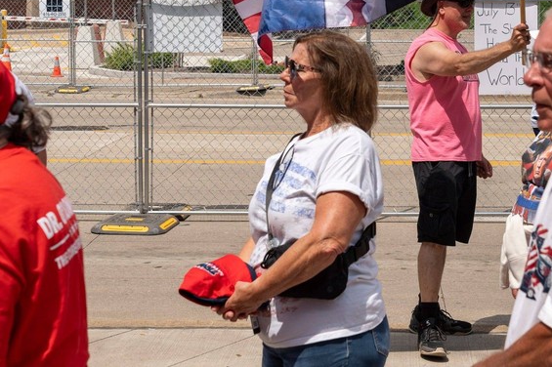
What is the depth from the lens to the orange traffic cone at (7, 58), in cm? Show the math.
Edges: (5, 43), (8, 70)
Real size across the view: about 36.4 cm
Size in the image = sqrt((8 - 5)^2 + (70 - 43)^2) = 27 px
Focal length: about 970 px
Depth = focal length * real size / size in the image = 970 * 36.4 / 27 = 1307.7 cm
